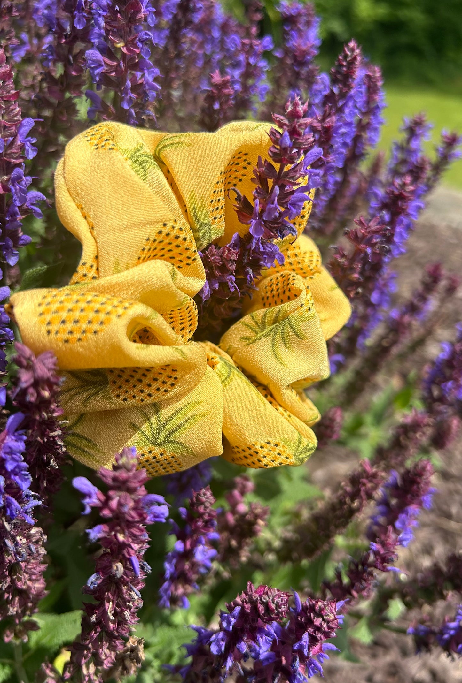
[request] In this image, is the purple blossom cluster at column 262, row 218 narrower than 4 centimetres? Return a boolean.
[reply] True
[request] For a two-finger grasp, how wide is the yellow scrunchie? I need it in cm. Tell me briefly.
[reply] Roughly 11.8 centimetres.
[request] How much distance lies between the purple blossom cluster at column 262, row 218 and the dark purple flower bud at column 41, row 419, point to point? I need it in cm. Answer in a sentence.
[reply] I get 9.8 centimetres.
